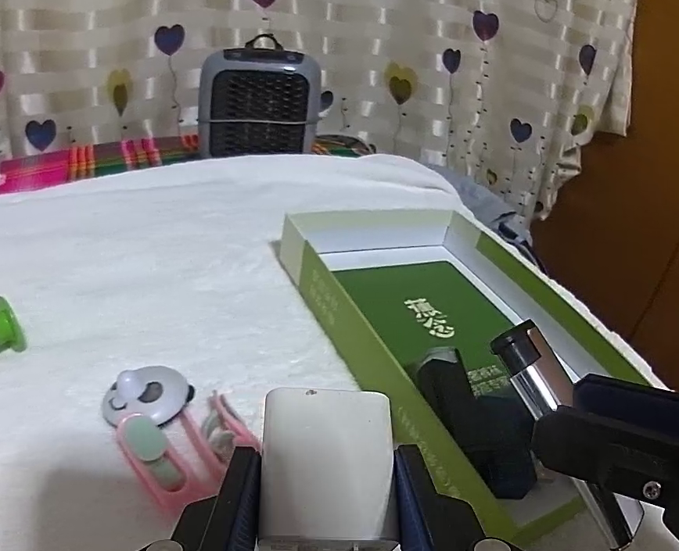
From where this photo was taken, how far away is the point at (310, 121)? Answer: 46.3 centimetres
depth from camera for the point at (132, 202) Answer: 37.0 centimetres
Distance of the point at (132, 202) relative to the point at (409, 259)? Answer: 22.9 centimetres
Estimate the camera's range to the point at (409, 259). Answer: 36.6 centimetres
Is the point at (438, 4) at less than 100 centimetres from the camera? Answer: yes
